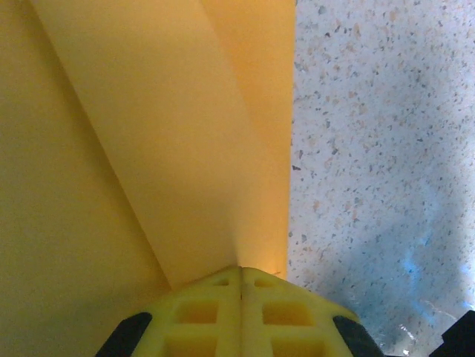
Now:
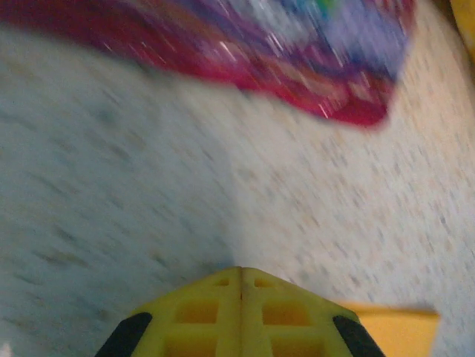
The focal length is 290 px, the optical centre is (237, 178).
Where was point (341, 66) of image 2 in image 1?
out of view
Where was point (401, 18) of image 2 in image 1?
out of view
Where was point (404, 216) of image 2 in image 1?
out of view
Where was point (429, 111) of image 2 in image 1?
out of view
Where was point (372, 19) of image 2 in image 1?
out of view
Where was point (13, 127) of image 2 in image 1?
out of view
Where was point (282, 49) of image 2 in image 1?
out of view
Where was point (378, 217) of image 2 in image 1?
out of view
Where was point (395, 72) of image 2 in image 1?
out of view
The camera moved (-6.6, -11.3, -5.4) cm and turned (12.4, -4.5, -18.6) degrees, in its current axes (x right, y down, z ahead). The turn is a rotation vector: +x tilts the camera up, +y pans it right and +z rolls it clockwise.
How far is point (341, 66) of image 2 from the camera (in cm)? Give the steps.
Match in image 1: out of view, so can't triangulate
Depth by eye ≈ 8.4 cm
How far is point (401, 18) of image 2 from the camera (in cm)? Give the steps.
Match in image 1: out of view, so can't triangulate
Depth by eye ≈ 8.8 cm
